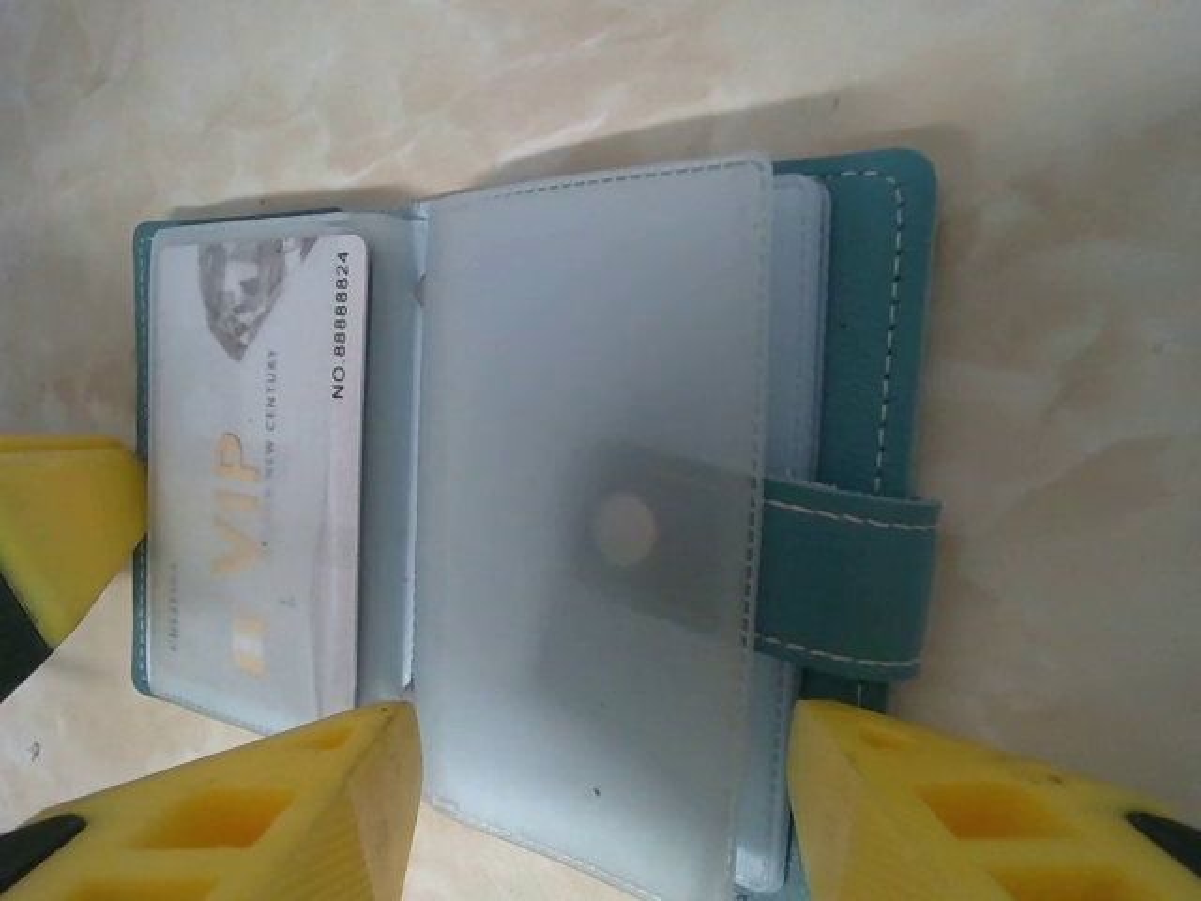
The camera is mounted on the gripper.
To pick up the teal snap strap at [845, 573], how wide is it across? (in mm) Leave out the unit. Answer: 21
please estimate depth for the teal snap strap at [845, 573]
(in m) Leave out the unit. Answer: 0.089
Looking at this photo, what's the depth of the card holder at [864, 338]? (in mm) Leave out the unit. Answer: 91
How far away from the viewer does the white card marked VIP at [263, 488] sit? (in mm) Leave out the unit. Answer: 135
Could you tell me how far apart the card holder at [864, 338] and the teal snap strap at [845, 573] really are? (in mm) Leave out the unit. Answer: 29
